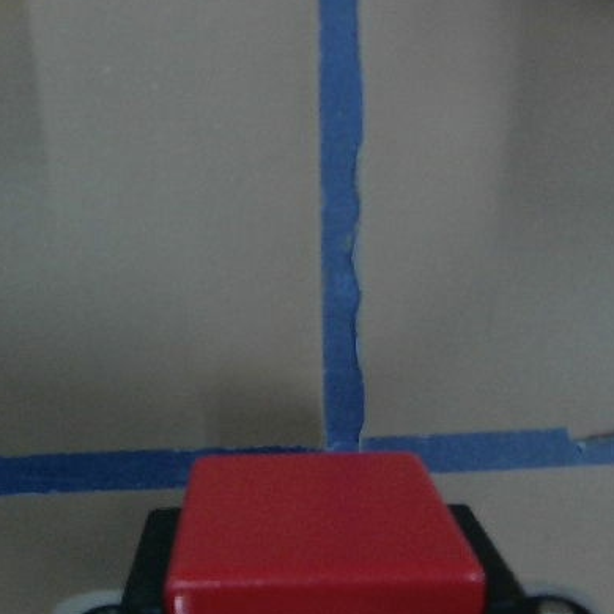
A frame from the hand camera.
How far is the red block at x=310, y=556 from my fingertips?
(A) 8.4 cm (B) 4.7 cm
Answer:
(B) 4.7 cm
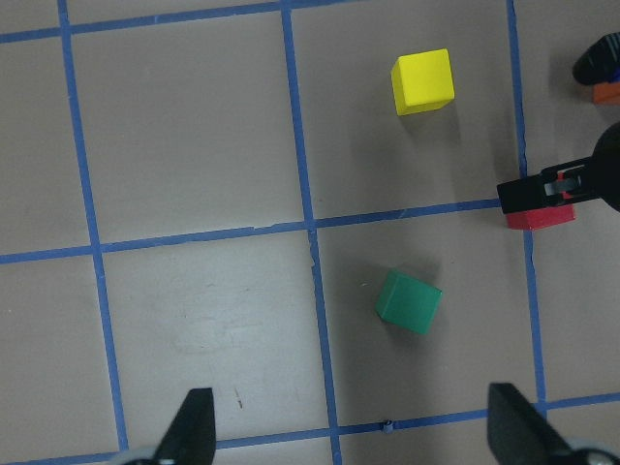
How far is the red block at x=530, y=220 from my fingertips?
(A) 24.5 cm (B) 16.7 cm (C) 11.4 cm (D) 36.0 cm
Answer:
(D) 36.0 cm
